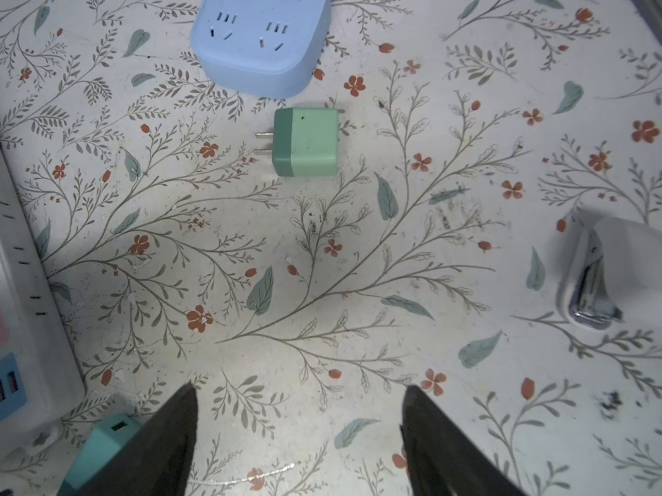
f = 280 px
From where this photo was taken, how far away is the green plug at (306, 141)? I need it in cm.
18.8

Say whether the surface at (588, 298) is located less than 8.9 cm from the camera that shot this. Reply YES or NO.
NO

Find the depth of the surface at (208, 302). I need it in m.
0.198

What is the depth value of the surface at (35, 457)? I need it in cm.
18.1

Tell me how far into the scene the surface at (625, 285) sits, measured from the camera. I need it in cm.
15.9

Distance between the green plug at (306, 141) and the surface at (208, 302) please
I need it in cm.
12.9

